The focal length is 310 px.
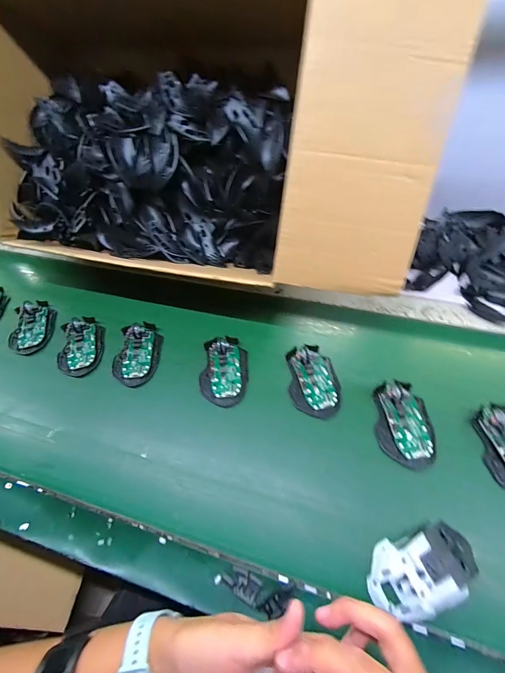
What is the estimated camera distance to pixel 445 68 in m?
0.344

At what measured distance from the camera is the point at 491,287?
1.811 ft

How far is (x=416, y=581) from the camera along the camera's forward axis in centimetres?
31.2

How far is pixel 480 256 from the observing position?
58.4 centimetres

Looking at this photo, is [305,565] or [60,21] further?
[60,21]

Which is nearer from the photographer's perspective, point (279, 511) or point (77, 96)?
point (279, 511)

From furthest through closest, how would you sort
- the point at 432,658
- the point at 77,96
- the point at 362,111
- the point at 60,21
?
the point at 77,96 > the point at 60,21 > the point at 362,111 > the point at 432,658

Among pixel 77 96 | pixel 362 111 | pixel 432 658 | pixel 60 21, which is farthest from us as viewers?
pixel 77 96

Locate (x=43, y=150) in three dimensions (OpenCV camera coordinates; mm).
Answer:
(-357, -319, 534)

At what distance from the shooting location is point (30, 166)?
549 millimetres

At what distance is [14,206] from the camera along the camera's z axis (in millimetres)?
548

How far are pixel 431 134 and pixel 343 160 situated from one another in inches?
3.97

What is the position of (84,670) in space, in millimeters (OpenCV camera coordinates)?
(-133, 265, 248)

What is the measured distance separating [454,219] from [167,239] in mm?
571

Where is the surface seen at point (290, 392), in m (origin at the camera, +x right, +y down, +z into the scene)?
(0.056, 0.083, 0.465)

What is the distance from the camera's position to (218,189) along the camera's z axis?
518 millimetres

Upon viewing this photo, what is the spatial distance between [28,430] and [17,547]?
1197 mm

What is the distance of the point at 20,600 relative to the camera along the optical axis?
1.222 metres

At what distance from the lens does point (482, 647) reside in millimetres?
306

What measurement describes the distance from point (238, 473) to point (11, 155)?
63.3 centimetres

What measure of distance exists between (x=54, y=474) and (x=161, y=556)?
194mm

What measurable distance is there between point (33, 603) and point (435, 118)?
191.0 cm

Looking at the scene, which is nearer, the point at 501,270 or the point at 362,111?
the point at 362,111
